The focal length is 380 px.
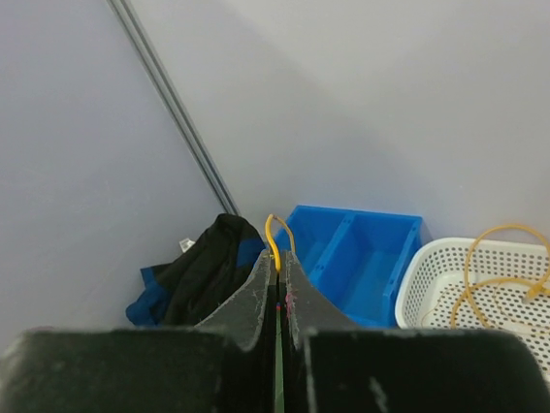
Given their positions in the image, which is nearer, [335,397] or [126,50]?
[335,397]

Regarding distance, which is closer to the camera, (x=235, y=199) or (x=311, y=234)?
(x=311, y=234)

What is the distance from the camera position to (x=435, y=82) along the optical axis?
1.866 feet

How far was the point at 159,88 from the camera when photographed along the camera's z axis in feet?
2.871

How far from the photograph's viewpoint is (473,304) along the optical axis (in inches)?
26.66

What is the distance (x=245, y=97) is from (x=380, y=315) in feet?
1.708

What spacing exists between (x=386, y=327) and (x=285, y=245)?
31.6 cm

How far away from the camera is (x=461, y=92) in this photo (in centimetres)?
55.7

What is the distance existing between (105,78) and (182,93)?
0.557ft

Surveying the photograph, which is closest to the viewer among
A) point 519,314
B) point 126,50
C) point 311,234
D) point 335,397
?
point 335,397

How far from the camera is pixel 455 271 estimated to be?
73.8 centimetres

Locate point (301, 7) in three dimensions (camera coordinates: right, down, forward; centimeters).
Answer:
(4.2, -32.1, 60.5)

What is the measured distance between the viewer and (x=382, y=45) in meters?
0.575

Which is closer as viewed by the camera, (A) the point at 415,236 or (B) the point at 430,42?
(B) the point at 430,42

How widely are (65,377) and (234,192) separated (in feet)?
3.343

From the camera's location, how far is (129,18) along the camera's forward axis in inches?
31.24

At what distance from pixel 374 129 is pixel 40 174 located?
2.030 ft

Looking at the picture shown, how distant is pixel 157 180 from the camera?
0.903m

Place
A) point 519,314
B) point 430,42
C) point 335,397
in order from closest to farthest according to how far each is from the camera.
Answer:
point 335,397 < point 430,42 < point 519,314

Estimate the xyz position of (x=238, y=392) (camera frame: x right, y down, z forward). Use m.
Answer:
(-0.004, 0.022, 0.046)

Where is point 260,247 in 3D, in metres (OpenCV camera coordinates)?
(-0.032, 0.092, 0.854)

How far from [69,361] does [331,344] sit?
23 millimetres

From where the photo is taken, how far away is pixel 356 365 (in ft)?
0.104
